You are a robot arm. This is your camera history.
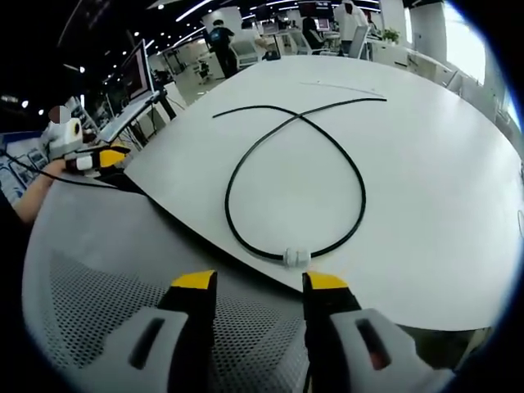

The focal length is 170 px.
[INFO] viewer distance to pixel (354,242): 20 cm
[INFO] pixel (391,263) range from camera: 17 cm
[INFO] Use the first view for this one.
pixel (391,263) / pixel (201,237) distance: 28 cm
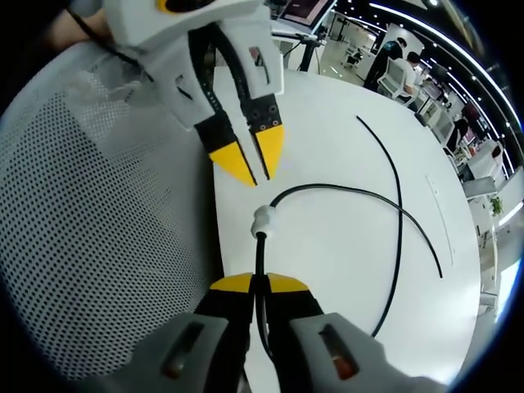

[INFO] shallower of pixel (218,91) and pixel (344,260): Pixel (344,260)
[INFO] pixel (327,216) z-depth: 23 cm
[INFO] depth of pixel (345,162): 29 cm
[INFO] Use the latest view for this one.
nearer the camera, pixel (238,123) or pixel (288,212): Pixel (288,212)
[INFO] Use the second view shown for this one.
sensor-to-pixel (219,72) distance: 39 cm
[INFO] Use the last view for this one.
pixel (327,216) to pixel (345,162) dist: 13 cm
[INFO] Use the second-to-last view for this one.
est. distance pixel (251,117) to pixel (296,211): 31 cm
